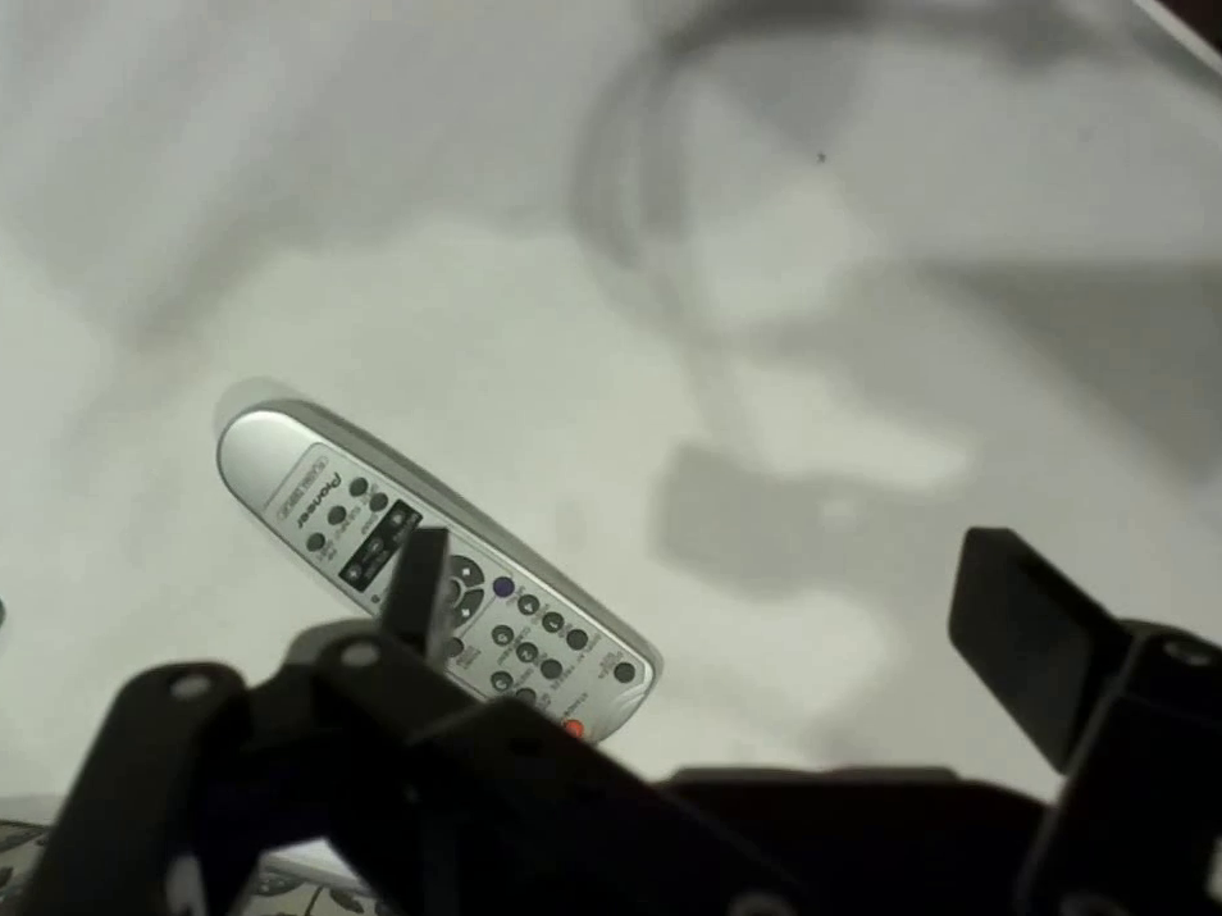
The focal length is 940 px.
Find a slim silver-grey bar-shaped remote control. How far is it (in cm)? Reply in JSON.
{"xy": [536, 623], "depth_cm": 32.0}
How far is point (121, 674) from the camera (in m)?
0.347
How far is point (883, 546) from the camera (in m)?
0.321
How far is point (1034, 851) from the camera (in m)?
0.076
